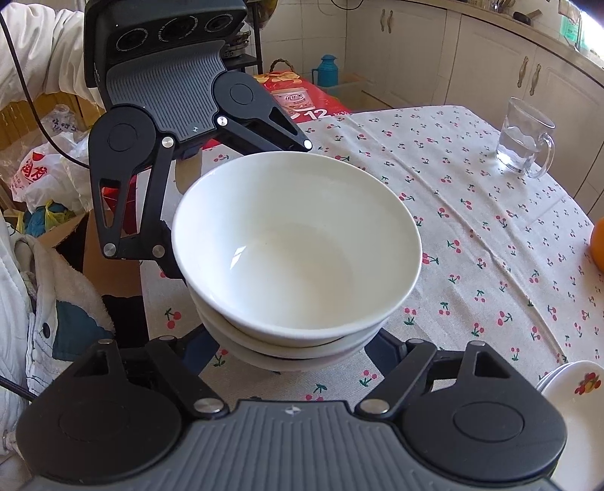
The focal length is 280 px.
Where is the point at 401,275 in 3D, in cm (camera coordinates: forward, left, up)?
(11.1, -4.5, -0.7)

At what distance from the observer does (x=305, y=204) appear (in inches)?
5.95

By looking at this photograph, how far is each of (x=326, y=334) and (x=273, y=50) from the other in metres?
1.826

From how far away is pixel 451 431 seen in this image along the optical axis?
44 mm

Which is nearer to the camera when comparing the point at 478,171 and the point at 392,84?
the point at 478,171

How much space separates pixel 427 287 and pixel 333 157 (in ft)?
0.615

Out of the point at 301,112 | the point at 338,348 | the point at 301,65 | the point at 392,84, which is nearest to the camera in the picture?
the point at 338,348

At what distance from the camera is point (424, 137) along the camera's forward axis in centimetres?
34.8

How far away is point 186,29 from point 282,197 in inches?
4.84

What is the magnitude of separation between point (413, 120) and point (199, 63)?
0.356 m

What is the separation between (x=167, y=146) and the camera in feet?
0.472

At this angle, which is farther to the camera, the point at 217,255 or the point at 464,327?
the point at 464,327

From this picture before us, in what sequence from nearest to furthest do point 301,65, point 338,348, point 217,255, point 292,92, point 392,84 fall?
point 338,348
point 217,255
point 292,92
point 392,84
point 301,65

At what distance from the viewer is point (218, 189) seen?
0.425 feet

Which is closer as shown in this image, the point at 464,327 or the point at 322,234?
the point at 322,234

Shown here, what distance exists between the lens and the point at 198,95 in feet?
0.500

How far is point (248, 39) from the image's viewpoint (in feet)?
4.107

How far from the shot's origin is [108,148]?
4.92 inches

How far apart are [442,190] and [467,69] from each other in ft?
3.683

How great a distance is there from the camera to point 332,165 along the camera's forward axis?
145 mm

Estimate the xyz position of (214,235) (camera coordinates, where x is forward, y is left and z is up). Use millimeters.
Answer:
(130, 37, 11)

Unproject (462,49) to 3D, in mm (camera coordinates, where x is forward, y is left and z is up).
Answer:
(801, -750, 923)

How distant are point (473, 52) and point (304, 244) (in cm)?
131.8
